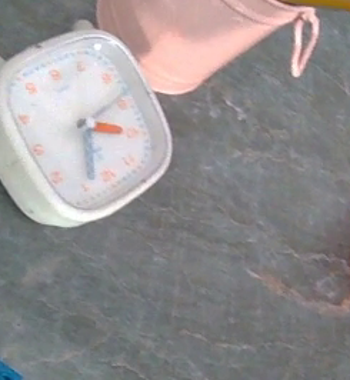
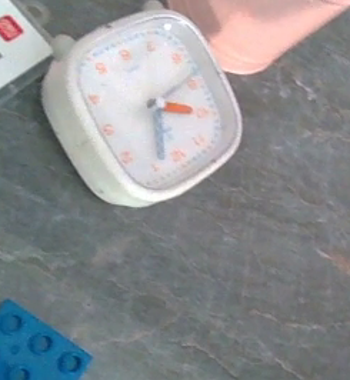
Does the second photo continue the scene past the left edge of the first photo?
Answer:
yes
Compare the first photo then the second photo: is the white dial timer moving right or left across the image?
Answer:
right
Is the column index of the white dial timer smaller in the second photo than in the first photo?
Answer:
no
